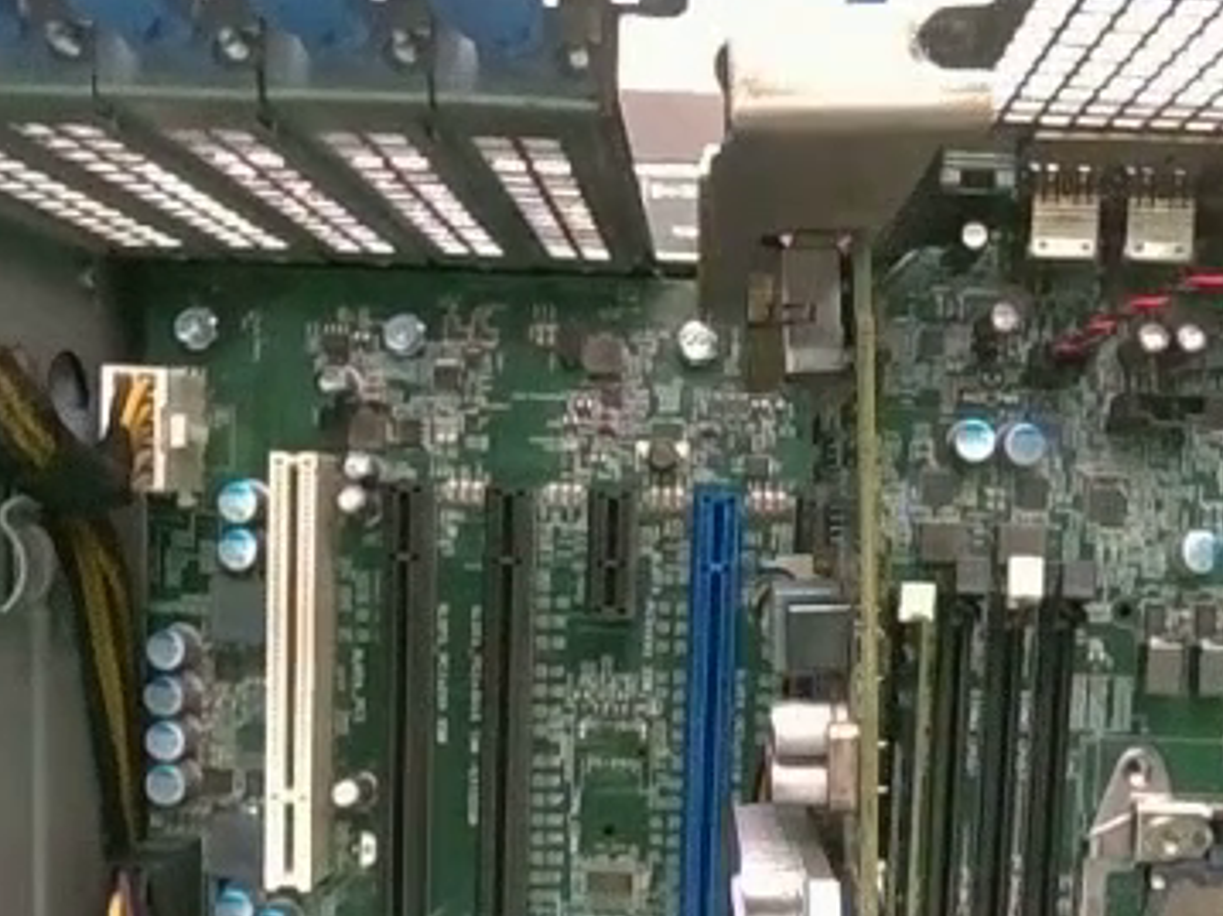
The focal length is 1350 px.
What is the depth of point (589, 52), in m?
0.16
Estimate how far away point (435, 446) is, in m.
0.27
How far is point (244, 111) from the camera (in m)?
0.17
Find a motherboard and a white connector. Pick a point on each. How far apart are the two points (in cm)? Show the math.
Motherboard: pixel (503, 548), depth: about 26.7 cm
White connector: pixel (298, 480), depth: about 25.7 cm
Gap across the image: about 4.0 cm
Depth gap = 26.7 - 25.7 = 1.0 cm
Straight-line distance = sqrt(gap across the image^2 + depth gap^2) = sqrt(4.0^2 + 1.0^2) = 4.1 cm
